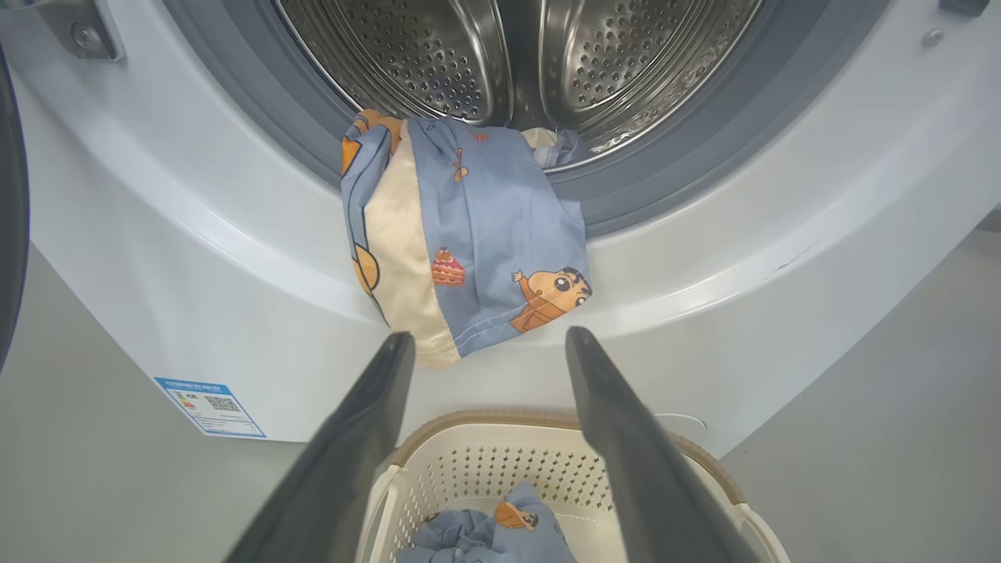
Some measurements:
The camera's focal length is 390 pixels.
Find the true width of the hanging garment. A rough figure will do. 0.13 meters
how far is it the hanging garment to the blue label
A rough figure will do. 0.30 meters
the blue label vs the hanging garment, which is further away the blue label
